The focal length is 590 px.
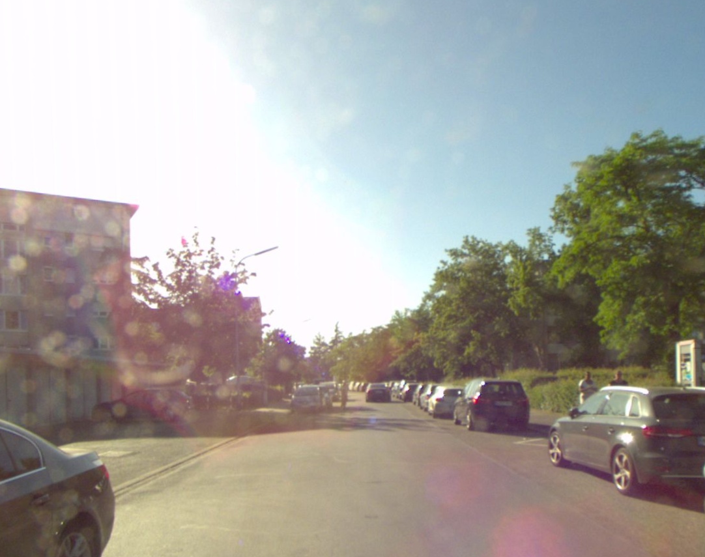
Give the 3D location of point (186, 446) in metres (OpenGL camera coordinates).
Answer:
(-4.60, -4.61, -15.68)

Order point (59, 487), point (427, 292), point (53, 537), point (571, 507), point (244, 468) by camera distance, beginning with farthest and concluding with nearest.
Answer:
point (427, 292) → point (244, 468) → point (571, 507) → point (59, 487) → point (53, 537)

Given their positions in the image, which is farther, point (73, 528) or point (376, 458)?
point (376, 458)

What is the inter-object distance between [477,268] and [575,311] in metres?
12.0

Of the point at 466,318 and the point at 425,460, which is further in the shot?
the point at 466,318

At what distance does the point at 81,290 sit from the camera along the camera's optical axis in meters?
47.1

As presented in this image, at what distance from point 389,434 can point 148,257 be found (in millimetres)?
30987

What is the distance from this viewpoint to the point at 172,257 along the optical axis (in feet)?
122

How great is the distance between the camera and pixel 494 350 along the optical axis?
2576 inches

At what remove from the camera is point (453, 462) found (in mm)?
11364

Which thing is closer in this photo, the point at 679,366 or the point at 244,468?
the point at 244,468

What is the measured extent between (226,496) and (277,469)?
104 inches

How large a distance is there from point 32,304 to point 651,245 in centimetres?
4196

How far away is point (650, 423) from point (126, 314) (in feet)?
139

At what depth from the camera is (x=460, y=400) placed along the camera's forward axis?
20193mm

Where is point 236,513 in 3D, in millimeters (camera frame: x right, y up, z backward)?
(-1517, -3050, -7283)

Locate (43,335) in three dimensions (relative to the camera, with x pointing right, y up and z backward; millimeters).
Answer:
(-23780, -4494, -45080)

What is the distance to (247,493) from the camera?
28.3 ft

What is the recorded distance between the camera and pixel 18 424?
19710 millimetres

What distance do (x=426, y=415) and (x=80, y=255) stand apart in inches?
1312

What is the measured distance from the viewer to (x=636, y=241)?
22.5 meters

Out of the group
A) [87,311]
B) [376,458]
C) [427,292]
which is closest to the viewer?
[376,458]

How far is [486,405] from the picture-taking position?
17086 mm
